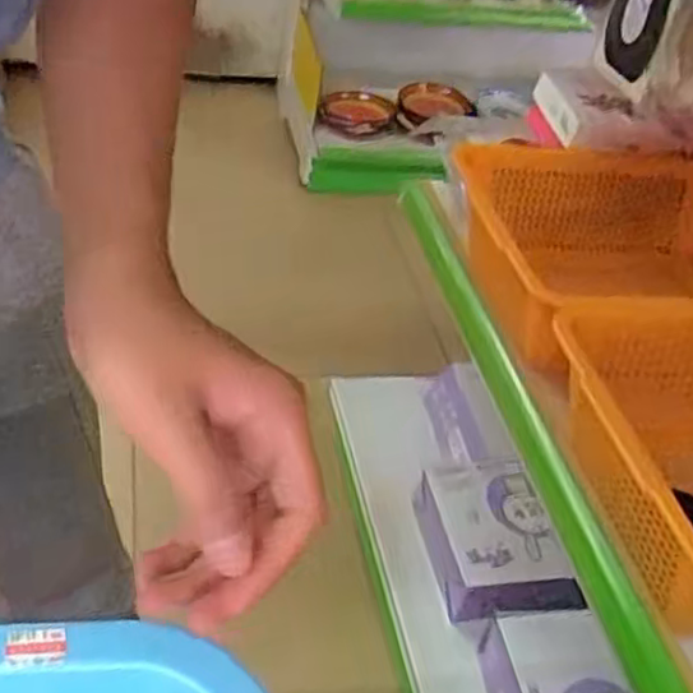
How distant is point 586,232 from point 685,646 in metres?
0.642

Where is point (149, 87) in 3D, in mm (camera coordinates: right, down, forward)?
(-88, -117, 374)

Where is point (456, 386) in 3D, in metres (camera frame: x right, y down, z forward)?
(0.159, 0.056, 1.291)

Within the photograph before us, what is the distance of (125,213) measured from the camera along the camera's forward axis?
0.341 meters

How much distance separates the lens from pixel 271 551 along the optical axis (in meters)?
0.316

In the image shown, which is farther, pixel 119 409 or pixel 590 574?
pixel 590 574

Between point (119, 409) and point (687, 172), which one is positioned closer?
point (119, 409)

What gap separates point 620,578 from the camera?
2.372 feet

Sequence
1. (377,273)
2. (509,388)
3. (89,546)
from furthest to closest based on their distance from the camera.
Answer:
1. (377,273)
2. (509,388)
3. (89,546)

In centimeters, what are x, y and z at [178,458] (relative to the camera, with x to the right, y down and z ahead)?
(-6.0, 4.0, 30.5)

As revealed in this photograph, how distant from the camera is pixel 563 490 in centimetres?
79.7

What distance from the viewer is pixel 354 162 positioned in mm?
1969

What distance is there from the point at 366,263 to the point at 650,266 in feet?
3.098

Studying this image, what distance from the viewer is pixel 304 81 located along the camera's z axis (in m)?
2.097

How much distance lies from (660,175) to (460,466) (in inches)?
18.44

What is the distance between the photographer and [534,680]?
94.7 centimetres

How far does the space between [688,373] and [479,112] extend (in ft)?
4.276

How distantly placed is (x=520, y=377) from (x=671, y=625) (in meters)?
0.291

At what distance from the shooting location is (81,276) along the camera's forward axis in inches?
12.91

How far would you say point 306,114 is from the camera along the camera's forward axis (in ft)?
6.800

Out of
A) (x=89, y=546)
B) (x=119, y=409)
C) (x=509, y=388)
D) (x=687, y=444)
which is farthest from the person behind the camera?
(x=687, y=444)

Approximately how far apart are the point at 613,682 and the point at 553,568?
0.139m

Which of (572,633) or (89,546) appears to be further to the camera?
(572,633)
